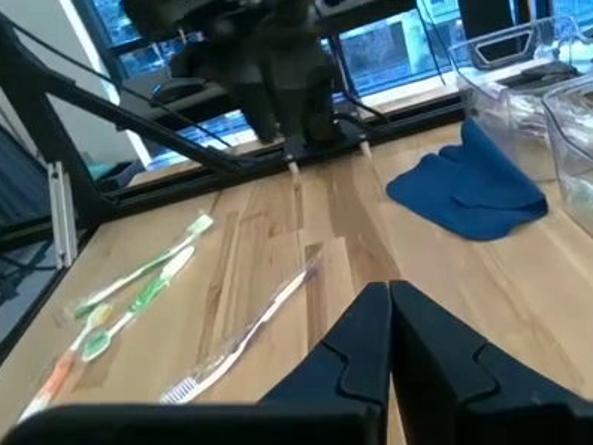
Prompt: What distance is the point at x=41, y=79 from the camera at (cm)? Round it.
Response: Around 65 cm.

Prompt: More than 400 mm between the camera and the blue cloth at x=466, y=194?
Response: yes

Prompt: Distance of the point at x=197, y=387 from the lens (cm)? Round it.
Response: Close to 39 cm.

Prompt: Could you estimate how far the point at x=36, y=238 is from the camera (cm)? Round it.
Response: It's about 76 cm away.

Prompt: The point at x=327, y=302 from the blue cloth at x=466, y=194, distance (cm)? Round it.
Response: Best guess: 19 cm.

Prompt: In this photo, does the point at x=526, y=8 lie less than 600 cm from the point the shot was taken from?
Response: yes

